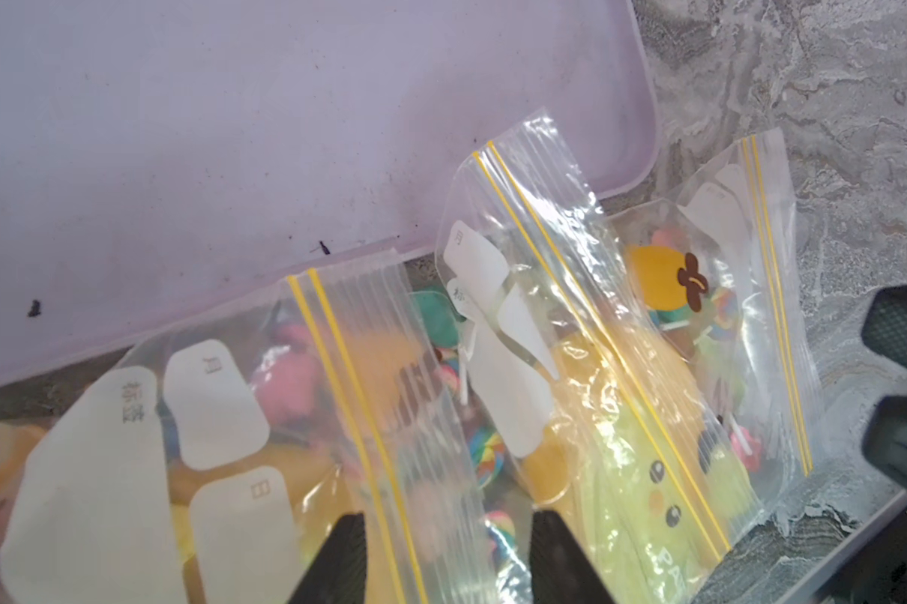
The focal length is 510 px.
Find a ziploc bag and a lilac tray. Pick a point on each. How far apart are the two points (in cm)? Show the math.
Ziploc bag: pixel (594, 399), depth ≈ 17.5 cm
Lilac tray: pixel (129, 53), depth ≈ 17.0 cm
Gap in the image plane ≈ 19.3 cm
Depth gap = 17.5 - 17.0 = 0.5 cm
Distance = √(gap in the image plane² + depth gap²) = √(19.3² + 0.5²) = 19.3 cm
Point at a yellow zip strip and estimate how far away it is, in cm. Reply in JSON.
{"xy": [384, 530], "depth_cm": 12.2}
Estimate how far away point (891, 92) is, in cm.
35.3
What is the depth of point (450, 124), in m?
0.215
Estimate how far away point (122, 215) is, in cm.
16.6
